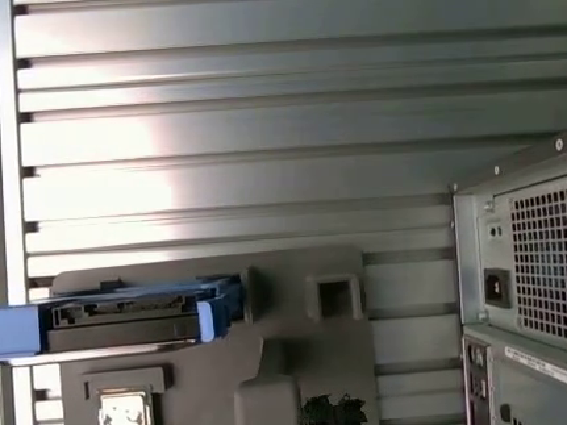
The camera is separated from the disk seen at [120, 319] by 21.5cm.
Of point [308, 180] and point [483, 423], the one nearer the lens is point [483, 423].
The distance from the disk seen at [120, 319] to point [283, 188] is 18.4cm.
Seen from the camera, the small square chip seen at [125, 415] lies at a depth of 34.3cm.
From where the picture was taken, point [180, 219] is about 37.4cm away.
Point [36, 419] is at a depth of 36.5cm.
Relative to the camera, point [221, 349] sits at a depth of 35.8cm.
